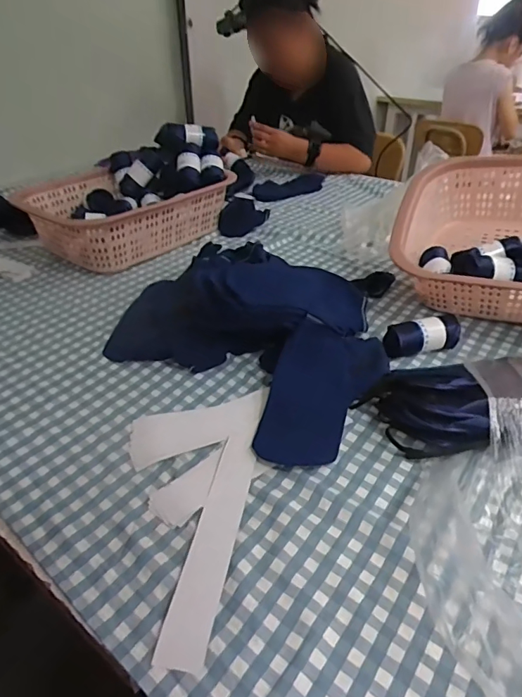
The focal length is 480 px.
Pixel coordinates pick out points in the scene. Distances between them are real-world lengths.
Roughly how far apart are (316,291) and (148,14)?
1.136 m

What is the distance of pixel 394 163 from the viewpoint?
1629 mm

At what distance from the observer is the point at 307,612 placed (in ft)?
1.141

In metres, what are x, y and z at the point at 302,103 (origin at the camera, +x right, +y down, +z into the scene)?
(0.121, -0.721, 1.409)

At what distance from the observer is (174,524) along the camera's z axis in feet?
1.336

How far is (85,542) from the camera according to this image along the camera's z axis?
0.397 meters

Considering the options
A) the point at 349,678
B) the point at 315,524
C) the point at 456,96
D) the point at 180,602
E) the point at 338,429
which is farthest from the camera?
the point at 456,96

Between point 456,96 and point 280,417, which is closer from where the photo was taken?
point 280,417

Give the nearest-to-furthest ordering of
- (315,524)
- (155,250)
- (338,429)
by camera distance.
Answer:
(315,524)
(338,429)
(155,250)

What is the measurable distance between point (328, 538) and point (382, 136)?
147.3 cm

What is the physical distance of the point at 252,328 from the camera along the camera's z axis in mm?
586

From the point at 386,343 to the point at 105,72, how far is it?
103.2 cm

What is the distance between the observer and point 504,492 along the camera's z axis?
0.428 meters

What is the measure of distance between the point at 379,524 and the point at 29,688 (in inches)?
37.70

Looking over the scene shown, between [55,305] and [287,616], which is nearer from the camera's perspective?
[287,616]

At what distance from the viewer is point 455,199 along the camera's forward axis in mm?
790

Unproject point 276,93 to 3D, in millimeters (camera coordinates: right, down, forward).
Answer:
(45, -756, 1415)

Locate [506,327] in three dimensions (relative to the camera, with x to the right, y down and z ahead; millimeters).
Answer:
(346, -30, 674)

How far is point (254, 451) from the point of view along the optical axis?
0.475 meters

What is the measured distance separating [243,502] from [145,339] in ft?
0.900

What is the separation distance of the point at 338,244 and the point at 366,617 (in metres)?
0.686

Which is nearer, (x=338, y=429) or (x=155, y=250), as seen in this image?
(x=338, y=429)

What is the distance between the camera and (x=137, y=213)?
0.770 meters
